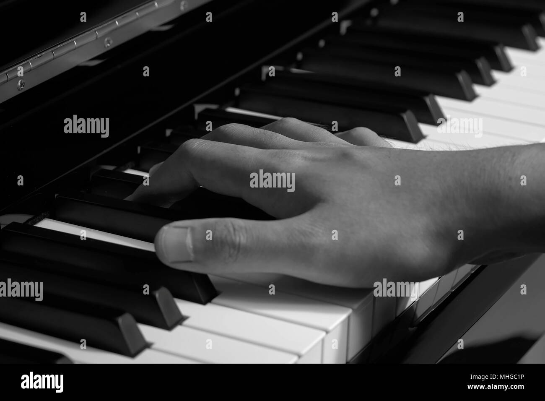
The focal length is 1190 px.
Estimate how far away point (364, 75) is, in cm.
72.4
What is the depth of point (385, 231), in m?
0.490
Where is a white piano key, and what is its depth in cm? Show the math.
Location: (202, 321)
Edges: (45, 219), (315, 352)
Size in the image = sqrt((315 - 45)^2 + (352 - 219)^2) = 301 px
Physical size ≈ 11.9 cm
Depth = focal length * physical size / size in the image = 1190 * 11.9 / 301 = 47.0 cm
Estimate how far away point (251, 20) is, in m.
0.680
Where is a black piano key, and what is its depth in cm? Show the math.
Location: (148, 214)
Edges: (53, 216), (267, 214)
Size in the image = sqrt((267 - 53)^2 + (216 - 214)^2) = 214 px
Physical size ≈ 9.6 cm
Depth = focal length * physical size / size in the image = 1190 * 9.6 / 214 = 53.4 cm
